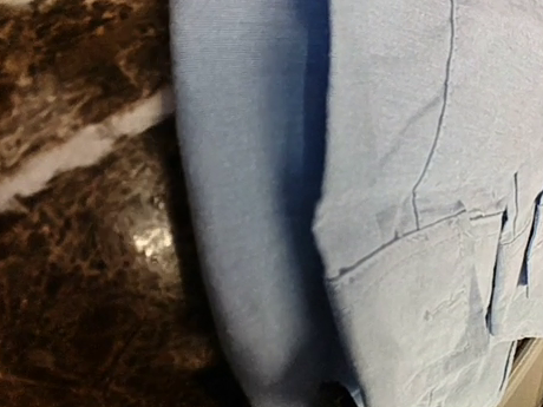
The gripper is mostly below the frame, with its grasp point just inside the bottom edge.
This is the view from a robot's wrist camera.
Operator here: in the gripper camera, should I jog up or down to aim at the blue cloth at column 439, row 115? Up
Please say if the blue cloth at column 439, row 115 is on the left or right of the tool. Right
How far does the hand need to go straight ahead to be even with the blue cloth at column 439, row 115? 0.048 metres
